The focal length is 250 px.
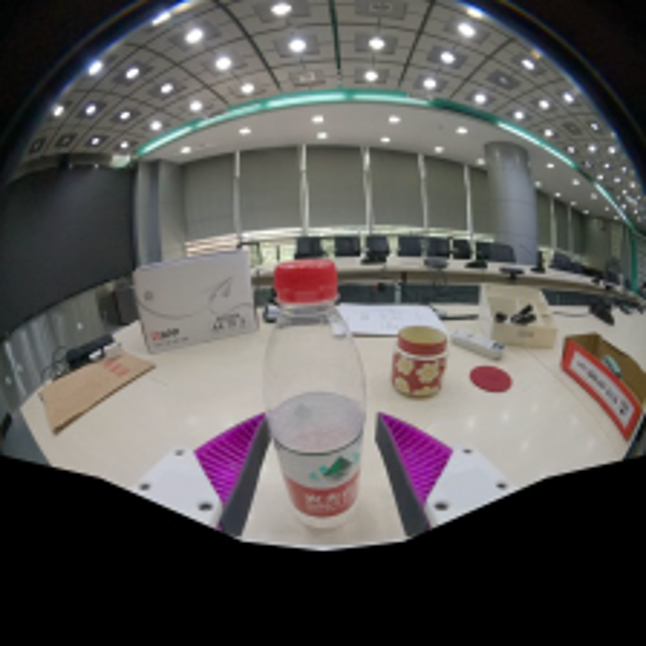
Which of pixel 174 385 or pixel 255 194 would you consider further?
pixel 255 194

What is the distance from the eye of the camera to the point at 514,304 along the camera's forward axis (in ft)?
1.758

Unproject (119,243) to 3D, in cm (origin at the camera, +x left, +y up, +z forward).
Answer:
(339.3, 129.1, 293.9)

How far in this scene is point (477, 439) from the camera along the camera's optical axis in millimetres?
255

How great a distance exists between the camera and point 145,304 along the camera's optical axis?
501 mm

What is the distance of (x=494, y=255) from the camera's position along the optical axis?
2966 mm

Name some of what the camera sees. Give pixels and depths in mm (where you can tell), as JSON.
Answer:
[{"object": "brown board", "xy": [93, 385]}, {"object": "red cap", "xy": [307, 284], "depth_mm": 117}, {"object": "small jar", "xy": [422, 361], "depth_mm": 338}, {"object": "white carton", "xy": [194, 295], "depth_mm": 559}, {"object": "red-edged box", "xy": [609, 385]}, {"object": "flat red disc", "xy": [491, 379], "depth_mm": 377}]

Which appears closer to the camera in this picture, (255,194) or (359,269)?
(359,269)

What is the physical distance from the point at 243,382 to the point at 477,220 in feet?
22.083

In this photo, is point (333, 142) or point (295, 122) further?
point (333, 142)

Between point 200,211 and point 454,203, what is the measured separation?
227.28 inches

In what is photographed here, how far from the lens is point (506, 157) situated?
2736mm

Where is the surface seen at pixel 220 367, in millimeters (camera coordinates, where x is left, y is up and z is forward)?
(213, -95, 482)

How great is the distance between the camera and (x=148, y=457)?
234 mm

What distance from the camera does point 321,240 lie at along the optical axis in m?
4.629

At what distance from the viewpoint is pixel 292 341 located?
0.125 m

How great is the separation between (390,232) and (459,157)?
265.0 centimetres

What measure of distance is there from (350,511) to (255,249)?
16.751ft
